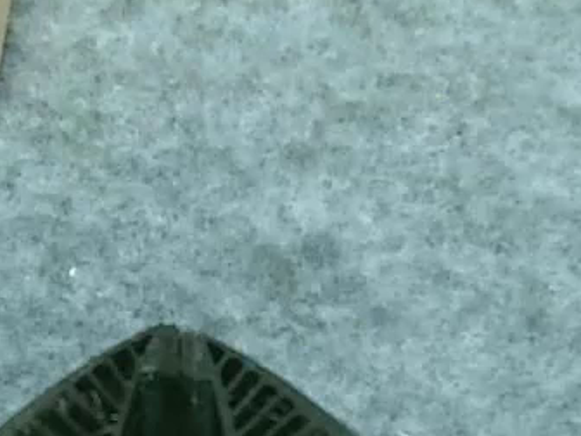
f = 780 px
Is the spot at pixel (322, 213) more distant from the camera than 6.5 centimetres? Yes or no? yes
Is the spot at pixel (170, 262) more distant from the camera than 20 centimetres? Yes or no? no
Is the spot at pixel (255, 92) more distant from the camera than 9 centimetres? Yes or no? yes
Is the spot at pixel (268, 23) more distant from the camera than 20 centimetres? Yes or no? no
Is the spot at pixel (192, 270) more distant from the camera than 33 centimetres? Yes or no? no
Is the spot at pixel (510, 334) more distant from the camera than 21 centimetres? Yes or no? no
